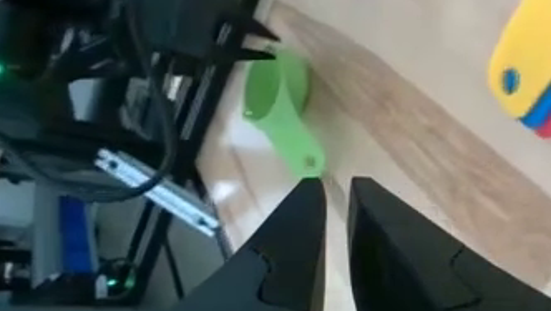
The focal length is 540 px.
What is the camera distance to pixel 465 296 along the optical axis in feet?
0.205

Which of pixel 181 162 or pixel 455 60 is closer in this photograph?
pixel 455 60

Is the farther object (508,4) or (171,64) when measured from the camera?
(171,64)

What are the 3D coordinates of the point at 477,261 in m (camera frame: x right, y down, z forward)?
(0.026, 0.014, 0.071)

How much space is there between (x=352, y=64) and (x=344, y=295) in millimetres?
162

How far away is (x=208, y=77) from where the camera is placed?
0.590 m

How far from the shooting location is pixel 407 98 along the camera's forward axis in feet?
1.105

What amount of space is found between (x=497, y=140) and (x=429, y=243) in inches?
8.60

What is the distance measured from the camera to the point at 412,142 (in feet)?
1.073

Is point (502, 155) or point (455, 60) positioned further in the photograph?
point (455, 60)

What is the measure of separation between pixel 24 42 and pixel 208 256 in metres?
0.303

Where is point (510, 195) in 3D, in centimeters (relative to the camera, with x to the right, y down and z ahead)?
(11.5, 1.9, 26.3)

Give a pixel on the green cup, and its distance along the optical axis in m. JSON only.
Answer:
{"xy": [282, 107], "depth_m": 0.403}

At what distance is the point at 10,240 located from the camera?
307.5cm

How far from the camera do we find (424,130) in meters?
0.320

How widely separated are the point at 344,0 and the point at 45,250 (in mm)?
2468

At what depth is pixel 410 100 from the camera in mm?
334

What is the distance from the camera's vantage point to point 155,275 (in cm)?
68.9
